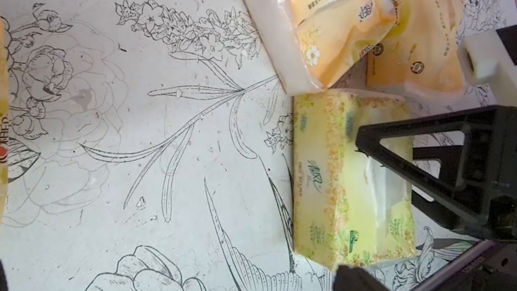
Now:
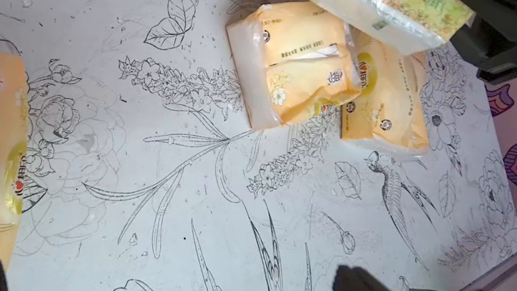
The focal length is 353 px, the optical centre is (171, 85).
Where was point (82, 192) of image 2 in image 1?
[80, 154]
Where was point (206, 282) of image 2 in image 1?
[222, 244]
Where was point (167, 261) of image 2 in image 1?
[179, 225]
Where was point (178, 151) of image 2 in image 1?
[187, 105]
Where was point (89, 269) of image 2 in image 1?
[93, 237]
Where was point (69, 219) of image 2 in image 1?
[67, 184]
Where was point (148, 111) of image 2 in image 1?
[152, 61]
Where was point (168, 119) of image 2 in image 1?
[174, 69]
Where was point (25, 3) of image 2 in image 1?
out of view
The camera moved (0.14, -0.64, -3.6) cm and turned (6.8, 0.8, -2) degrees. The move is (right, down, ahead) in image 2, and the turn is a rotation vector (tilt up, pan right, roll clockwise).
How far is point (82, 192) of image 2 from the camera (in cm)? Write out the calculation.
Match in image 1: (80, 154)
Lens distortion: small, but non-square pixels can throw off triangulation
Estimated depth ~ 24.8 cm
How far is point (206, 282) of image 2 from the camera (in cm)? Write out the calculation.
Match in image 1: (222, 244)
Lens distortion: small, but non-square pixels can throw off triangulation
Estimated depth ~ 27.8 cm
